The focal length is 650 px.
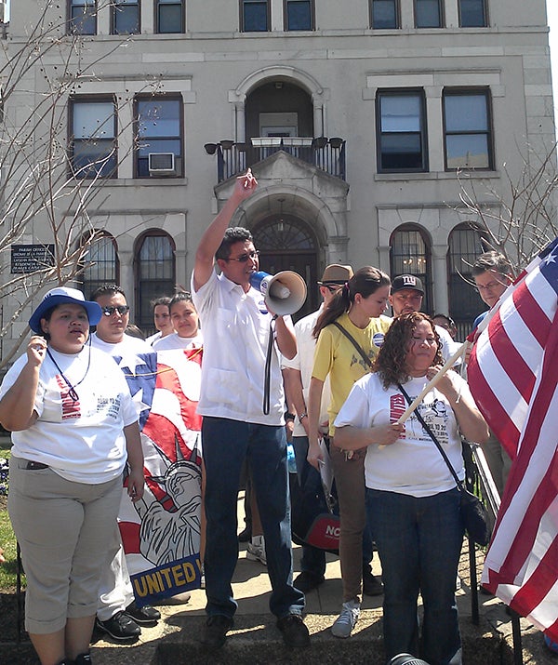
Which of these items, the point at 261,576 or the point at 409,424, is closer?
the point at 409,424

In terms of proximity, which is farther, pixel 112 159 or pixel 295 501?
pixel 112 159

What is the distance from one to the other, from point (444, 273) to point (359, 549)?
12476 millimetres

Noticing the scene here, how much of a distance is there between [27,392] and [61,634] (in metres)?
1.22

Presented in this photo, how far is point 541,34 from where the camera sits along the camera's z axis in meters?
16.0

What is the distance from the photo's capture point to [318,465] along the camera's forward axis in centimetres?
432

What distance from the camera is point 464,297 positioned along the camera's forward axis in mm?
15906

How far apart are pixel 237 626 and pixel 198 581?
0.38 meters

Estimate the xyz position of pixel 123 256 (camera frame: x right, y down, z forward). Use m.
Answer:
(-3.72, -1.82, 15.60)

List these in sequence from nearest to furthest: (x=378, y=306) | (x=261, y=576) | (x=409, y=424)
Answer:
(x=409, y=424) < (x=378, y=306) < (x=261, y=576)

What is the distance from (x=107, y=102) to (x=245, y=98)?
134 inches

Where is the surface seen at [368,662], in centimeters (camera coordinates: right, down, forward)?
(52, 190, 377)

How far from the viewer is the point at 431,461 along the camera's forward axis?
3.28 m

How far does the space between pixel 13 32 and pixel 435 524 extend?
54.4 feet

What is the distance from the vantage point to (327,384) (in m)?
4.77

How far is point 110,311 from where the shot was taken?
4.88 metres

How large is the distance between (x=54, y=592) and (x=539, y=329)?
259 cm

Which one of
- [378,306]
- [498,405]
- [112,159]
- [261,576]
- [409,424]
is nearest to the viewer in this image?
[498,405]

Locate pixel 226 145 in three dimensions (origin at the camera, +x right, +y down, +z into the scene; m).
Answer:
(-1.21, -4.31, 15.05)

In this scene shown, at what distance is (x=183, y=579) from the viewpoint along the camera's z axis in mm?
4148

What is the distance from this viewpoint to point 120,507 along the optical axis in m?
4.15

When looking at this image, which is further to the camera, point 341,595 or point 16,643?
point 341,595

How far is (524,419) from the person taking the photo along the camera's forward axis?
2.71 m
